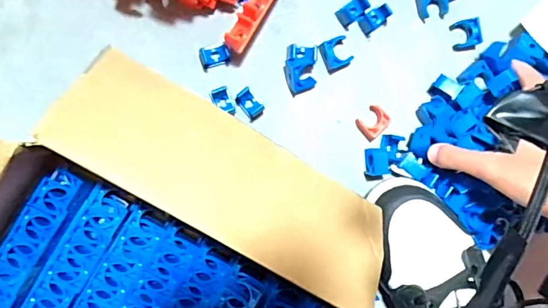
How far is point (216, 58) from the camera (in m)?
0.390
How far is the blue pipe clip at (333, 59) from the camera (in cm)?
40.9
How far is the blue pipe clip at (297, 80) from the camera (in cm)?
40.2
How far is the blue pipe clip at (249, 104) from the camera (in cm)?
39.8
